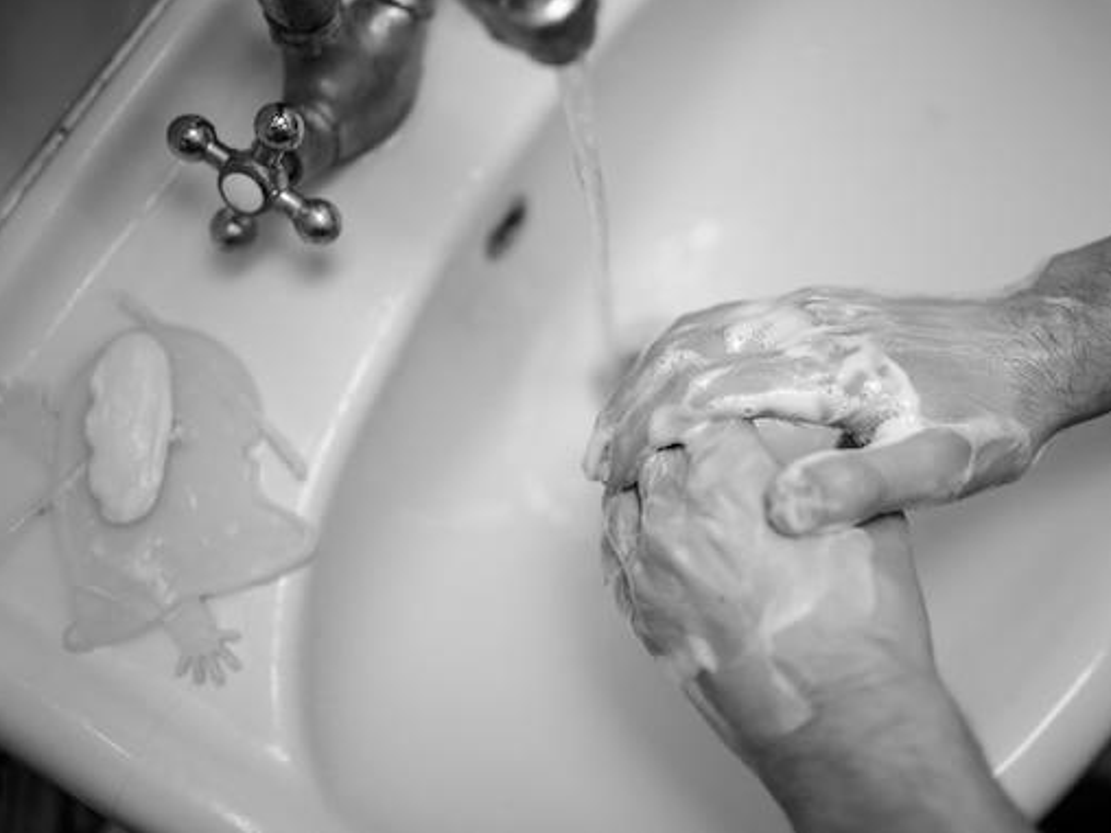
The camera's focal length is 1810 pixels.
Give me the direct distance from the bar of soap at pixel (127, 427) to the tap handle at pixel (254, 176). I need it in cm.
Approximately 10.5 cm.
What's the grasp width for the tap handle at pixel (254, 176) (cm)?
Maybe 7.1 cm.
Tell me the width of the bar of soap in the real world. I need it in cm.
Around 3.1 cm across.
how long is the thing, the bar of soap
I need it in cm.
Probably 7.1 cm.
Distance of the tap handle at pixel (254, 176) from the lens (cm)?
The depth is 65.8 cm.
